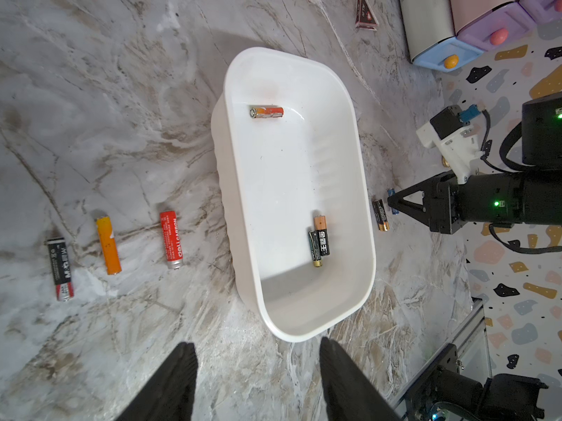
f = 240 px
**Question:** pointing at the single orange-and-silver battery at (266, 111): required horizontal and vertical move
Answer in a sentence.
**Answer:** The alignment correction needed for the single orange-and-silver battery at (266, 111) in the gripper frame is 0.8 centimetres to the right and 6.8 centimetres up.

**Question:** How far am I from the black-and-red battery at (60, 267), measured at the fingertips? Answer in a sentence.
**Answer:** The black-and-red battery at (60, 267) is located 16.2 centimetres from the end effector's fingertips.

**Question:** The orange battery at (108, 245) on the left side of the tool?
**Answer:** yes

**Question:** Approach-axis distance from fingertips to the red battery at (170, 240), please. Answer in a sentence.
**Answer:** The axial distance from the jaws to the red battery at (170, 240) is 11.5 centimetres.

**Question:** Does the red battery at (170, 240) appear on the left or right relative to the tool tip? Answer in a sentence.
**Answer:** From the hand's current position, the red battery at (170, 240) is to the left.

